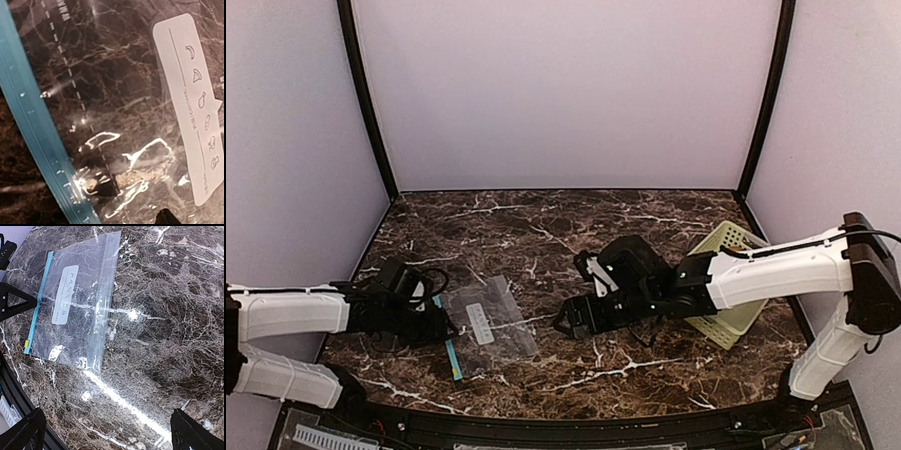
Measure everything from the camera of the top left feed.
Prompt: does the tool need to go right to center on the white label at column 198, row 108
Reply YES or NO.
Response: YES

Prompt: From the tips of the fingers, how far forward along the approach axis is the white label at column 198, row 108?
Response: about 0.05 m

